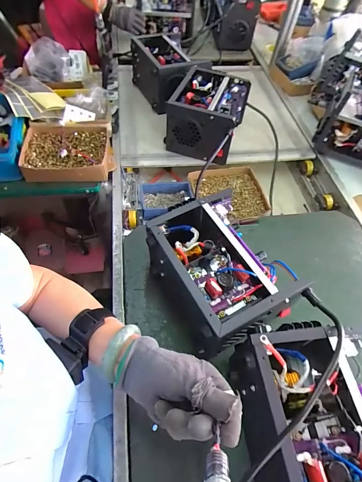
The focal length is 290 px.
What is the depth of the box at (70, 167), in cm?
77.7
